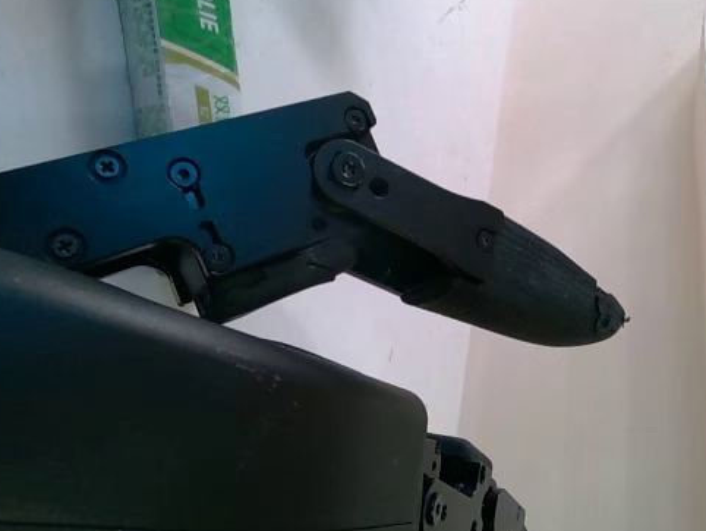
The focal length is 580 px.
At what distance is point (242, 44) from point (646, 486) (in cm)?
58.3

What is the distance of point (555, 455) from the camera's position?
602 mm

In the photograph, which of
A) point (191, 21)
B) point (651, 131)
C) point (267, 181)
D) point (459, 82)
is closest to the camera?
point (267, 181)

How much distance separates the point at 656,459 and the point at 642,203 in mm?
286

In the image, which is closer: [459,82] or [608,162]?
[459,82]

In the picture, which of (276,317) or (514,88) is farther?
(514,88)

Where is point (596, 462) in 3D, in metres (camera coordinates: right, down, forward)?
(0.258, 0.208, 0.597)

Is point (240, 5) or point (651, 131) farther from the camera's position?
point (651, 131)

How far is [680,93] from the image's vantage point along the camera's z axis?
65.2 centimetres

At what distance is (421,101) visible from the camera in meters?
0.417

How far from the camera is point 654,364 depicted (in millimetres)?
613

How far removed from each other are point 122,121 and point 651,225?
24.28 inches

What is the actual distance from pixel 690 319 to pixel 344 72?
50.4 cm

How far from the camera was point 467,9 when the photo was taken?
49.9cm

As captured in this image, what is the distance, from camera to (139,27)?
0.200 m

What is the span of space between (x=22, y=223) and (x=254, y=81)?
209mm

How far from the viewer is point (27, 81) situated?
177mm

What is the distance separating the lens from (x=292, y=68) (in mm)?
289

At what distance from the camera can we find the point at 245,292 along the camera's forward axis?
84mm

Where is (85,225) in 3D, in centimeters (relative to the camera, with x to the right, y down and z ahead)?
(-3.3, -0.5, 7.3)

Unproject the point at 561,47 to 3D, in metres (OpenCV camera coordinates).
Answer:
(0.260, -0.271, 0.692)

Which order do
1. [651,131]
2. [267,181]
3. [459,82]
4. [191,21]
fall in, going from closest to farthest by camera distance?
[267,181] → [191,21] → [459,82] → [651,131]

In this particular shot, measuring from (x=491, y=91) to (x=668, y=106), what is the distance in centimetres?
26.6
